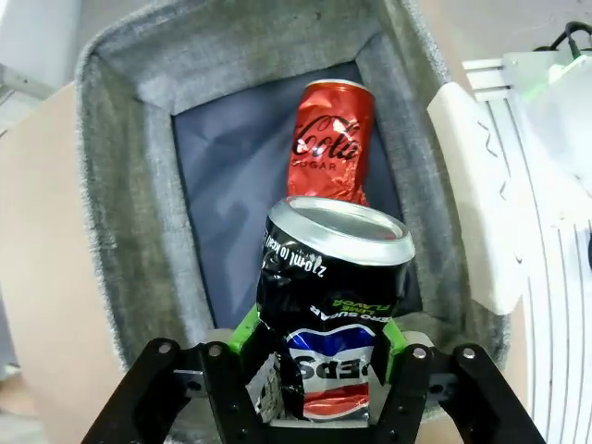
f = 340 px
camera to the black can seen at column 333, row 288 distance pls
Answer in cm. Just the number.
10.5

camera to the spot at pixel column 533, row 367 distance pls
Answer in cm. Just the number.
33.3

camera to the red can seen at column 328, row 139 distance pls
Answer in cm. Just the number.
20.6

camera to the spot at pixel column 80, row 83 distance pls
Answer in cm. Just the number.
17.4

camera to the spot at pixel column 396, row 28 distance pls
Answer in cm. Just the number.
18.5

camera to the spot at pixel column 548, row 156 distance pls
Answer in cm. Just the number.
32.7

Is it the spot at pixel column 474, row 136 or the spot at pixel column 188, row 389 that's farther from the camera?
spot at pixel column 474, row 136

